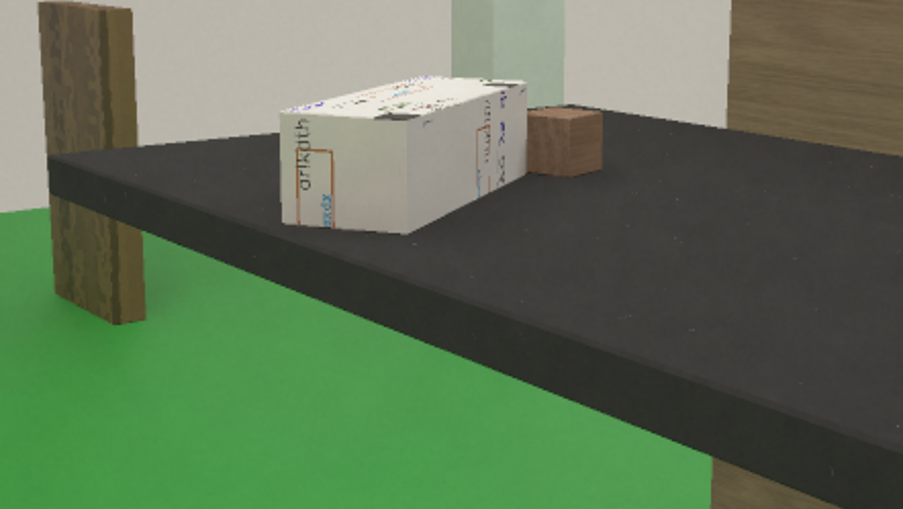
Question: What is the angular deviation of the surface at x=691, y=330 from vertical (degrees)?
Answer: About 90°.

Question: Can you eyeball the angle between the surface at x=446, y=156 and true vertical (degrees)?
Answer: About 0°.

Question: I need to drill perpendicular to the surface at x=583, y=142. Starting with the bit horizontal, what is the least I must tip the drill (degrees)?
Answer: About 0°.

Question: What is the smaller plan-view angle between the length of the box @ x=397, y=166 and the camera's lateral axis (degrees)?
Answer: About 68°.

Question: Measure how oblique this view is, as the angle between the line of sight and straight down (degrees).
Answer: About 76°.

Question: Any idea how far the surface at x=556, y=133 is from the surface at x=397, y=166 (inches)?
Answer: About 8.1 inches.

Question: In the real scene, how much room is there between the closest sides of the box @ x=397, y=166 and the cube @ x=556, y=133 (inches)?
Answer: About 0.3 inches.

